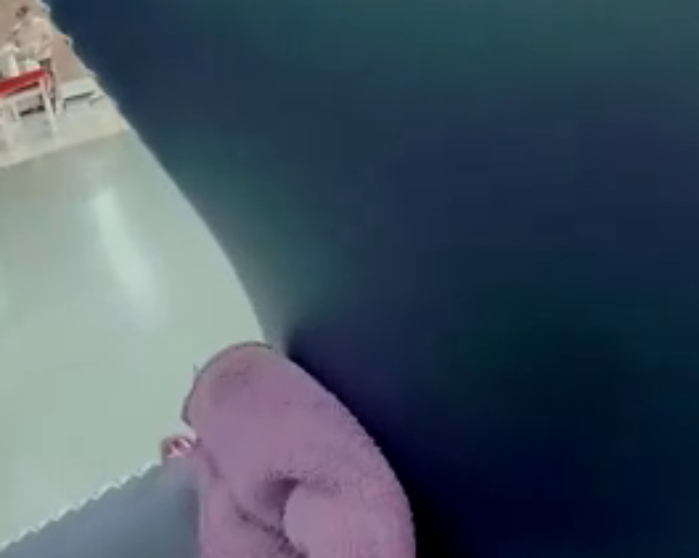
1. Report the depth value at the point at (93, 157). A rough figure will do.
238 cm.
2. Need depth of the point at (25, 300) from the camera. A rough figure will do.
111 cm.
3. What's the distance from my viewpoint to the point at (154, 268)? A rough figure will do.
124 cm.
4. Which object, the point at (181, 310) or the point at (88, 355), has more distance to the camera?
The point at (181, 310).
5. Is the point at (120, 202) at a shallower depth than the point at (14, 318)? True or false?
False.
